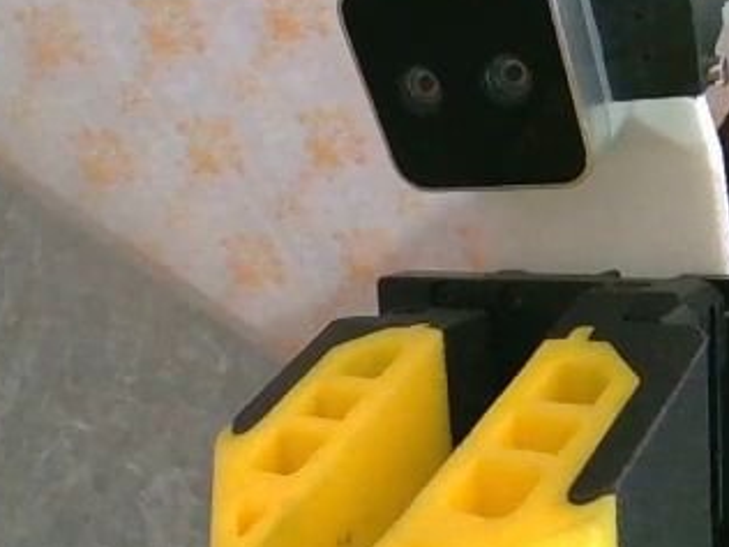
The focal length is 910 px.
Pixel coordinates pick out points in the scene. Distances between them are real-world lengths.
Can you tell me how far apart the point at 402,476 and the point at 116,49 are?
24.23 inches

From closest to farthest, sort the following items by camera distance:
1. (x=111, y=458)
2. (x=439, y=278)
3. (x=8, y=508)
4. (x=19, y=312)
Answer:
(x=439, y=278) < (x=8, y=508) < (x=111, y=458) < (x=19, y=312)

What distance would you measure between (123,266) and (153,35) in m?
0.17

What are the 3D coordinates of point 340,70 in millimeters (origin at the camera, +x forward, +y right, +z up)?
(654, -17, 145)

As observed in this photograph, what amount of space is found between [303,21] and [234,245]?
18.6cm

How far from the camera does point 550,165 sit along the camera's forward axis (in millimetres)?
163

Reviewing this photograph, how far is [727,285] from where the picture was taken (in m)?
0.16

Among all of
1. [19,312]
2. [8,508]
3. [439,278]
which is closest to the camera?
[439,278]

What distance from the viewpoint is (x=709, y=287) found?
0.16m

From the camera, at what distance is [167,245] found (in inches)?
29.31

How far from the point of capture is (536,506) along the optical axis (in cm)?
10.8

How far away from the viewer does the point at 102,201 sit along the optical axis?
74.4 centimetres

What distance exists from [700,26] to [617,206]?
0.04 m

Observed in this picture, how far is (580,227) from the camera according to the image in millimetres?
182

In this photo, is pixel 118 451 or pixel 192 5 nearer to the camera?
pixel 118 451

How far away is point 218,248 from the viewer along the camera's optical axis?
2.409ft

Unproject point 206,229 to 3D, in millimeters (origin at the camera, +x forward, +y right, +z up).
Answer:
(730, -125, 35)

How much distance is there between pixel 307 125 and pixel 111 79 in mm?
157

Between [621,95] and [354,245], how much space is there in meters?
0.55

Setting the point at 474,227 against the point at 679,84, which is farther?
the point at 474,227

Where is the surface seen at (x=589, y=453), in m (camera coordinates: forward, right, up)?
(0.114, 0.029, -0.023)

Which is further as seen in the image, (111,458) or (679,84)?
(111,458)

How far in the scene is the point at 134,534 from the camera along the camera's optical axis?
513 millimetres
